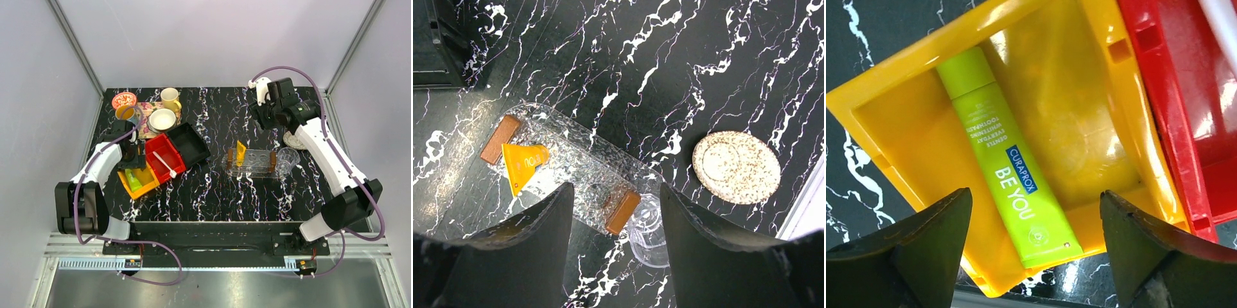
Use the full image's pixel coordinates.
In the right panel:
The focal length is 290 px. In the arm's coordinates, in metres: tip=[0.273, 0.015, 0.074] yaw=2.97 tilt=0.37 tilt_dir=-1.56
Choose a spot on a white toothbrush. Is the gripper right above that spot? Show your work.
White toothbrush: at (1236, 40)
Spot straight below the gripper: (1039, 160)
Offset right in the image ≈ 0.096 m
Offset up in the image ≈ 0.071 m
Image right, in the arm's axes = (cos(yaw), sin(yaw)) = (cos(2.97), sin(2.97)) = (-0.985, 0.171)
Image up, in the arm's axes = (-sin(yaw), cos(yaw)) = (-0.171, -0.985)
Move = offset right × image right + offset up × image up = 0.096 × (-0.985, 0.171) + 0.071 × (-0.171, -0.985) = (-0.107, -0.054) m
Target = tip + move = (0.273, 0.015) + (-0.107, -0.054) = (0.166, -0.039) m
Length of the move = √((-0.107)² + (-0.054)²) = 0.120 m
Lined up (within 0.02 m)? 0.120 ≥ 0.02, so no
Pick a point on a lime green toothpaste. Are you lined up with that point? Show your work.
Lime green toothpaste: at (1002, 166)
Spot straight below the gripper: (1039, 160)
Offset right in the image ≈ -0.021 m
Offset up in the image ≈ 0.000 m
Image right, in the arm's axes = (cos(yaw), sin(yaw)) = (cos(2.97), sin(2.97)) = (-0.985, 0.171)
Image up, in the arm's axes = (-sin(yaw), cos(yaw)) = (-0.171, -0.985)
Move = offset right × image right + offset up × image up = -0.021 × (-0.985, 0.171) + 0.000 × (-0.171, -0.985) = (0.021, -0.004) m
Target = tip + move = (0.273, 0.015) + (0.021, -0.004) = (0.294, 0.011) m
Length of the move = √(0.021² + (-0.004)²) = 0.021 m
Lined up (within 0.02 m)? 0.021 ≥ 0.02, so no
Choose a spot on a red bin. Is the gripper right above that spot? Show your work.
Red bin: at (1170, 86)
Spot straight below the gripper: (1039, 160)
Offset right in the image ≈ 0.049 m
Offset up in the image ≈ 0.061 m
Image right, in the arm's axes = (cos(yaw), sin(yaw)) = (cos(2.97), sin(2.97)) = (-0.985, 0.171)
Image up, in the arm's axes = (-sin(yaw), cos(yaw)) = (-0.171, -0.985)
Move = offset right × image right + offset up × image up = 0.049 × (-0.985, 0.171) + 0.061 × (-0.171, -0.985) = (-0.059, -0.052) m
Target = tip + move = (0.273, 0.015) + (-0.059, -0.052) = (0.214, -0.037) m
Length of the move = √((-0.059)² + (-0.052)²) = 0.079 m
Lined up (within 0.02 m)? 0.079 ≥ 0.02, so no
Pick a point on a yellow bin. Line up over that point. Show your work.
Yellow bin: at (896, 139)
Spot straight below the gripper: (1039, 160)
Offset right in the image ≈ -0.069 m
Offset up in the image ≈ 0.027 m
Image right, in the arm's axes = (cos(yaw), sin(yaw)) = (cos(2.97), sin(2.97)) = (-0.985, 0.171)
Image up, in the arm's axes = (-sin(yaw), cos(yaw)) = (-0.171, -0.985)
Move = offset right × image right + offset up × image up = -0.069 × (-0.985, 0.171) + 0.027 × (-0.171, -0.985) = (0.063, -0.038) m
Target = tip + move = (0.273, 0.015) + (0.063, -0.038) = (0.336, -0.023) m
Length of the move = √(0.063² + (-0.038)²) = 0.074 m
Already lined up (within 0.02 m)? 0.074 ≥ 0.02, so no
